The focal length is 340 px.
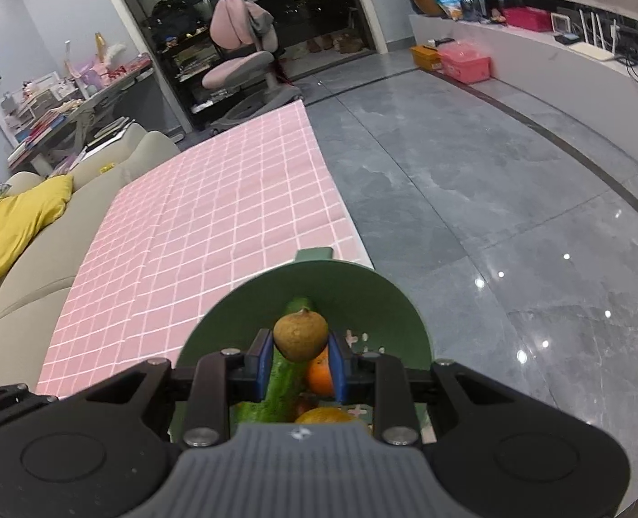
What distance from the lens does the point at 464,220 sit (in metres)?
0.907

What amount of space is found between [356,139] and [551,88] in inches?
38.05

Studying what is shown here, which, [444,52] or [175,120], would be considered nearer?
[444,52]

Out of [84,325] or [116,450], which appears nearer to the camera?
[116,450]

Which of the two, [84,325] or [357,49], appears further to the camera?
[357,49]

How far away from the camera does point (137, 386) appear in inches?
3.10

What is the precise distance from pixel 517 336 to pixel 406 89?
1.551 m

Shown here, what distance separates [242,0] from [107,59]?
3.989ft

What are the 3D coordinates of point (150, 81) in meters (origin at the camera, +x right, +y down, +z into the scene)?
(-1.289, -1.386, 2.133)

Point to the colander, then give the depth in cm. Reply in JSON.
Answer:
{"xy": [379, 298], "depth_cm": 24.8}

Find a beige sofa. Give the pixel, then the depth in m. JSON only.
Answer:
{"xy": [13, 271], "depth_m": 0.812}

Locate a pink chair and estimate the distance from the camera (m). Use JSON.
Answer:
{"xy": [228, 23], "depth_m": 1.701}

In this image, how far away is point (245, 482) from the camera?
0.144 feet

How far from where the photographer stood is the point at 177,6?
1812 mm

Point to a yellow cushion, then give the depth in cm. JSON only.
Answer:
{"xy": [26, 221], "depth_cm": 90.8}

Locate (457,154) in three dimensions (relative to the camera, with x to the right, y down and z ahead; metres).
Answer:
(0.513, -0.382, 1.133)

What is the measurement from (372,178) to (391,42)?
1945mm

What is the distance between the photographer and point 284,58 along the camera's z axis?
10.356 ft

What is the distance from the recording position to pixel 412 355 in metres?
0.225

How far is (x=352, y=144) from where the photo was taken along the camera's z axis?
1.421 metres

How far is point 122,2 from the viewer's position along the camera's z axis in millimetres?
1679

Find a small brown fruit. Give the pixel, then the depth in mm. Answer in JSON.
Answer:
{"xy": [300, 335], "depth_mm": 134}
